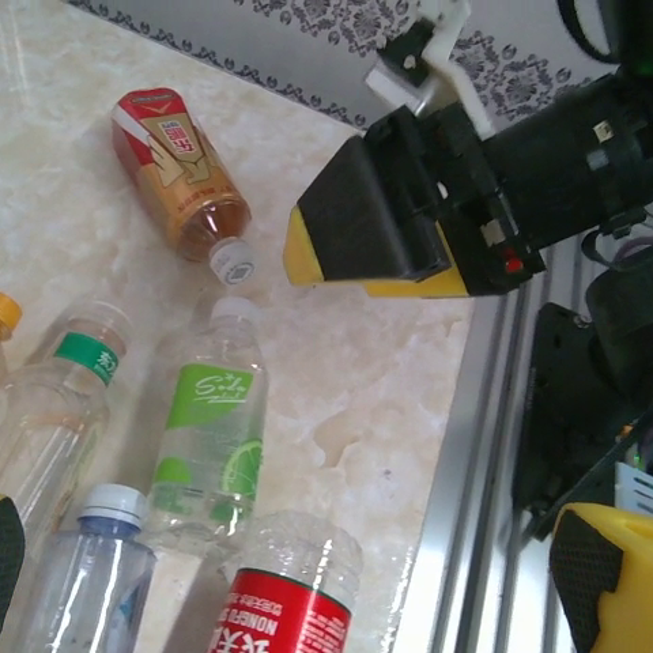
[request] is the lime-labelled bottle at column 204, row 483 left of my fingertips?
A) No
B) Yes
[reply] B
[request] Does a forward translation of 10 cm carry the gripper's fingertips past the point level with the lime-labelled bottle?
A) Yes
B) No
[reply] B
[request] To move the lime-labelled bottle at column 204, row 483 onto the spot where the label at column 274, row 612 is, which way and how far in camera left/right, up/down and forward/back?
A) right 4 cm, then up 5 cm, then back 3 cm
B) right 4 cm, then down 5 cm, then back 3 cm
C) left 4 cm, then up 5 cm, then back 3 cm
D) left 4 cm, then down 5 cm, then back 3 cm
[reply] B
